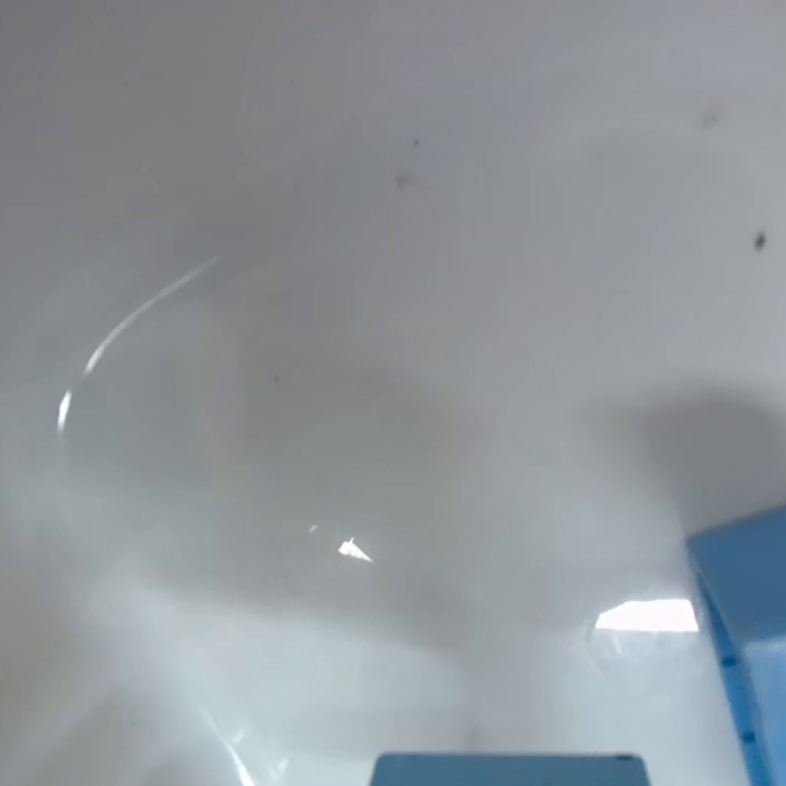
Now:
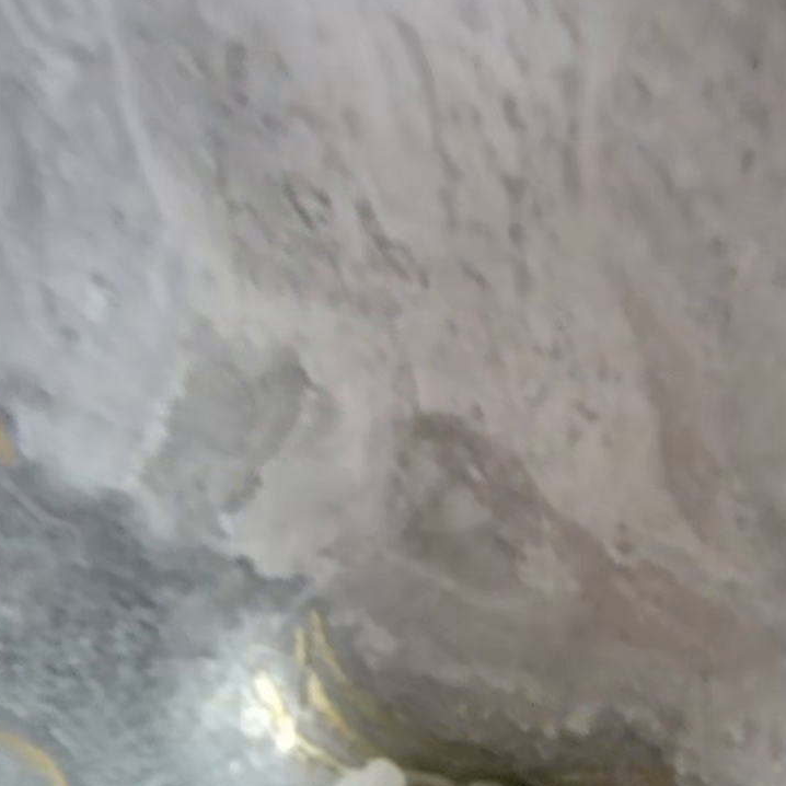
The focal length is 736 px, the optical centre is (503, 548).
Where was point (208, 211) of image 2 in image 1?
out of view
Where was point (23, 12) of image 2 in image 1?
out of view
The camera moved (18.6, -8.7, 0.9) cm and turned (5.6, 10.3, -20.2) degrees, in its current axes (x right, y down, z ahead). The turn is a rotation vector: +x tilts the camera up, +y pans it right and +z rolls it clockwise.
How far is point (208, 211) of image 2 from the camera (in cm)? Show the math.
In image 1: out of view, so can't triangulate
Depth: about 7.2 cm
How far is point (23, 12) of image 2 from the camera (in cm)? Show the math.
In image 1: out of view, so can't triangulate
Depth: about 6.7 cm
